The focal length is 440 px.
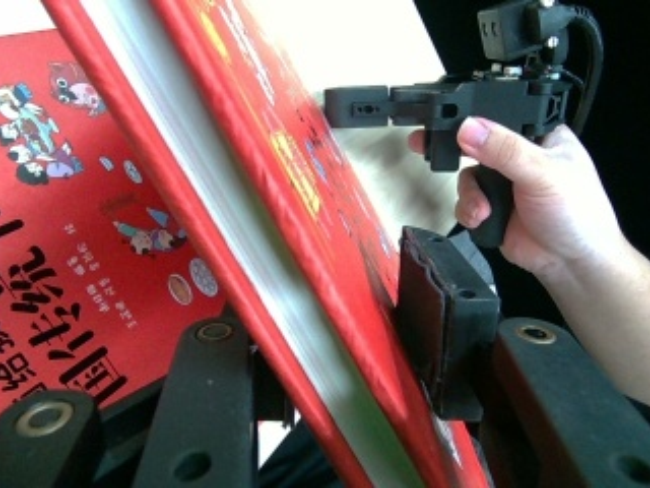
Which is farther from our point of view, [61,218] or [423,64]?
[423,64]

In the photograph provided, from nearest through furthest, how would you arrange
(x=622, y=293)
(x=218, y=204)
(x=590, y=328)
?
(x=218, y=204), (x=622, y=293), (x=590, y=328)

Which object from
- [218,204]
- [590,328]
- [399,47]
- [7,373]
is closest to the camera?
[218,204]

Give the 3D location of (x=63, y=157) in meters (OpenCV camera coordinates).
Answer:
(-0.093, -0.031, 0.153)

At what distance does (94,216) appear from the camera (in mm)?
156

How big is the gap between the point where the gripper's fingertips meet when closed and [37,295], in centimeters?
10.2

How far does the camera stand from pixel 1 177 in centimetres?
13.8

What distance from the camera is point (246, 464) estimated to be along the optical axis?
0.049m

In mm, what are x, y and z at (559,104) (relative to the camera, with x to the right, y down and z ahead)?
(134, -80, 255)

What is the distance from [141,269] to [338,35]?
0.779 feet

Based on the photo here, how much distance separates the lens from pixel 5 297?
13.2 cm

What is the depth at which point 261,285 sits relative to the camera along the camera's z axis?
6.3 cm

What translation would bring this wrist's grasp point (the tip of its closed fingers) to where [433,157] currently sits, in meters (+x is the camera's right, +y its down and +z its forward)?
(0.057, -0.058, 0.145)

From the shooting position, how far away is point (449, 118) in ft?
0.787

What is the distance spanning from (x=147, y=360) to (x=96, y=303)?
27 mm

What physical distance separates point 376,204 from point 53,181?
0.675 feet

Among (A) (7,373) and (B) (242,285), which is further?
(A) (7,373)

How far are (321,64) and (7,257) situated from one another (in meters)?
0.231

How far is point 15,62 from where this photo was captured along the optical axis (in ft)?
0.488

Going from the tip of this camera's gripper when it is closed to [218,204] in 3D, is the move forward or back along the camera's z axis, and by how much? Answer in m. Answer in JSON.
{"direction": "back", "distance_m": 0.054}

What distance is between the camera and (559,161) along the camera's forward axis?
9.82 inches

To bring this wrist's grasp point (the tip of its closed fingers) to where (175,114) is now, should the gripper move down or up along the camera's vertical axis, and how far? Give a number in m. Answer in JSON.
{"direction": "up", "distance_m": 0.024}

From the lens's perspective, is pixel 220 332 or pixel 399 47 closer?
pixel 220 332

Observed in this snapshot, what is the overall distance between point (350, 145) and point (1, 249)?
0.215 meters

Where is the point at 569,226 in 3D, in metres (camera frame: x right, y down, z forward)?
(0.146, -0.010, 0.266)

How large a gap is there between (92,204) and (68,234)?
0.014 metres

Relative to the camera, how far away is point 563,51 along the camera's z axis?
0.843ft
